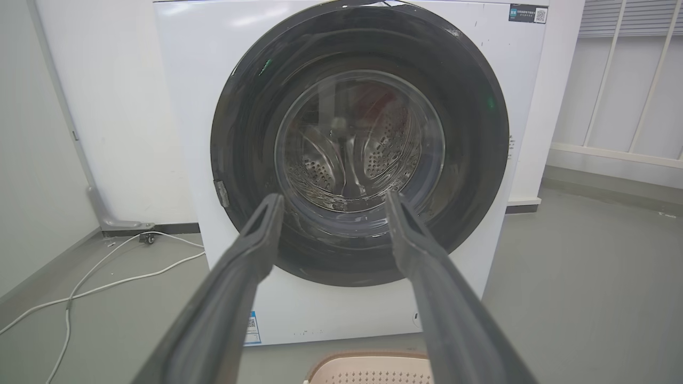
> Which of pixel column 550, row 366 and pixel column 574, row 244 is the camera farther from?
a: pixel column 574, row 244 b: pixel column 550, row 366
a
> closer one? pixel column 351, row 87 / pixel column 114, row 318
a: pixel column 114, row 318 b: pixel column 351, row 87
b
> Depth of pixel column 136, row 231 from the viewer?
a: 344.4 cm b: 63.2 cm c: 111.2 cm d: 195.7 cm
c
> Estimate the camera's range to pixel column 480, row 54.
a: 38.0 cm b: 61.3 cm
a
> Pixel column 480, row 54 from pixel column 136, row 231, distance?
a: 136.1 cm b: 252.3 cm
a
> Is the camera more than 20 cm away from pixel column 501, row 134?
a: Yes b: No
a
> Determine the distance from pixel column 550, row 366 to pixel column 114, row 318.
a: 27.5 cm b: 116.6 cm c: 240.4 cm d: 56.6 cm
b
